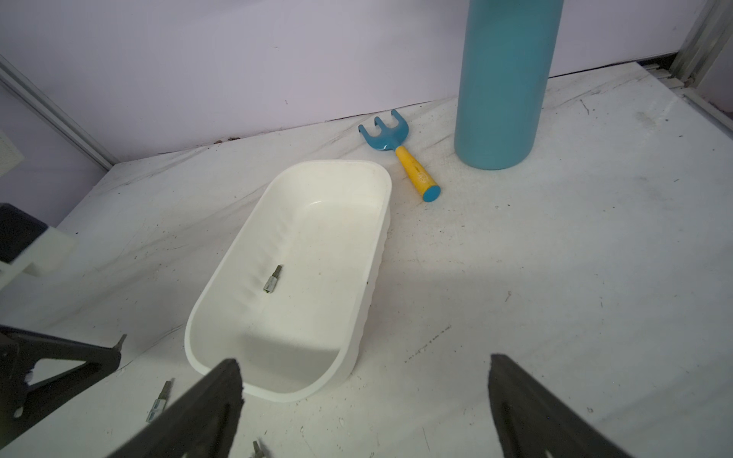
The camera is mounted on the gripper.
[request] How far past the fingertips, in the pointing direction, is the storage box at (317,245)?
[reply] approx. 0.228 m
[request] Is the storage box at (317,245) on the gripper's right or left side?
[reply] left
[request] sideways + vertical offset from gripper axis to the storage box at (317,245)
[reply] left: 0.061 m, down: 0.087 m
